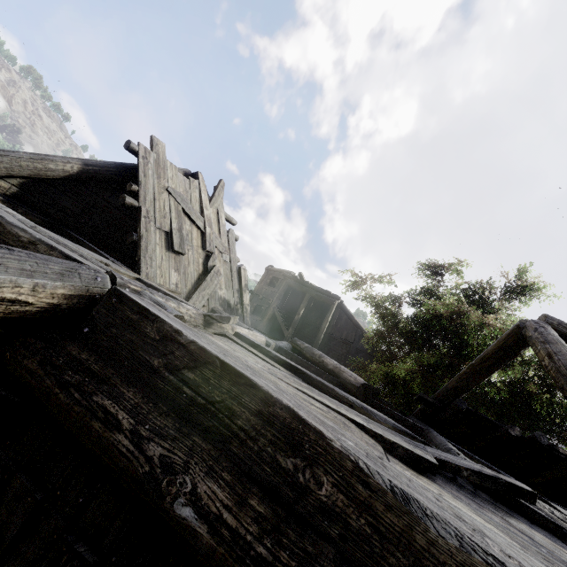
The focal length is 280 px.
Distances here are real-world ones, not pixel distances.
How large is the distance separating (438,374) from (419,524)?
33.0 ft

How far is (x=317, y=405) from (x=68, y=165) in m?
6.33

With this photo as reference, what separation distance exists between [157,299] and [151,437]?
4.04 feet

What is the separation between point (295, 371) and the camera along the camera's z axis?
399 centimetres

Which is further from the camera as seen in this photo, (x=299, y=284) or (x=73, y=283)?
(x=299, y=284)

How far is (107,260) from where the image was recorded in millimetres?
4750

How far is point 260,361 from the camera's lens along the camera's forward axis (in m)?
3.11

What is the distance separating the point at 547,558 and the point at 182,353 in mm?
2837

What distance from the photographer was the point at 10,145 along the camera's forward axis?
154ft

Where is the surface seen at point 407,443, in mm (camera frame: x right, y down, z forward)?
(1137, 1461, 2590)

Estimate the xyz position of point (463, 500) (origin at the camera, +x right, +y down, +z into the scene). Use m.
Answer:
(1.43, 1.72, 2.26)

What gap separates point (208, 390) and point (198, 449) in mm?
300

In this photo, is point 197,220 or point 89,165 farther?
point 197,220

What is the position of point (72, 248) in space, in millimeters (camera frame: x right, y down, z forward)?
(-2061, -341, 2766)

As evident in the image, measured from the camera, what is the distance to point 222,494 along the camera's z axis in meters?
1.40

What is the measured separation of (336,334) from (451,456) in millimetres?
21495

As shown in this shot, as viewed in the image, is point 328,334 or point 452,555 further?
point 328,334

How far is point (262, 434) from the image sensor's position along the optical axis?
1542mm

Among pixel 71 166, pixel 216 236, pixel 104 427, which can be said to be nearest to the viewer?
pixel 104 427

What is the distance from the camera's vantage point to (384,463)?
1.64 meters

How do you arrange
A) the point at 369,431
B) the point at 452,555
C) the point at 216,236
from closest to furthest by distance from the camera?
the point at 452,555 → the point at 369,431 → the point at 216,236

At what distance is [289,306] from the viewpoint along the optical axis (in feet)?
84.8

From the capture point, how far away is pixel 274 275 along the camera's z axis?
24891 mm
